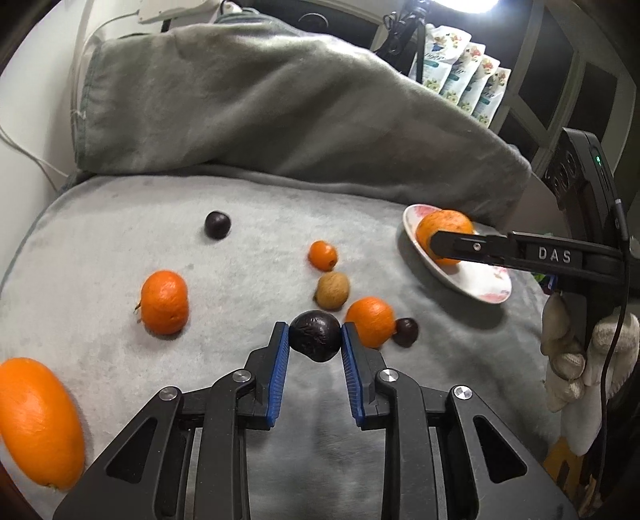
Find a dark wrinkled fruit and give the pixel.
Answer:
[315,335]

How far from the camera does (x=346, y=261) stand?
237 mm

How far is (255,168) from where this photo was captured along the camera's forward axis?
1.005ft

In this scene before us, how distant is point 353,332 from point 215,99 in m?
0.273

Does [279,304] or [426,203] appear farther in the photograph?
[426,203]

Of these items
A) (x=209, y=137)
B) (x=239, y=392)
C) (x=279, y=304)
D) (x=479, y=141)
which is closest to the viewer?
(x=239, y=392)

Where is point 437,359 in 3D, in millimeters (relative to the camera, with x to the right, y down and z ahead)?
(103, 78, 179)

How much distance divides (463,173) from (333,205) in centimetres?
26.6

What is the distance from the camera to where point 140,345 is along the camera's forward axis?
0.405ft

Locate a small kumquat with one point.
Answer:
(322, 254)

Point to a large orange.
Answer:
(38, 419)

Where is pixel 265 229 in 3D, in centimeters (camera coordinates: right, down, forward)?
(-4.9, -3.6, 23.7)

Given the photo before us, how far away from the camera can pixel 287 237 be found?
0.238m

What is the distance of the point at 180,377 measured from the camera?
120 mm

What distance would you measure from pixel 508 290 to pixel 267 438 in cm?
30.8

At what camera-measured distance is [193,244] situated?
197 mm

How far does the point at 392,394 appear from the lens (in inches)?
2.76

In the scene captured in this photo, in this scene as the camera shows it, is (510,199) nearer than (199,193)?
No

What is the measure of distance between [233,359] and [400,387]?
0.108 metres

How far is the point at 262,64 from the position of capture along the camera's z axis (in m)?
0.194
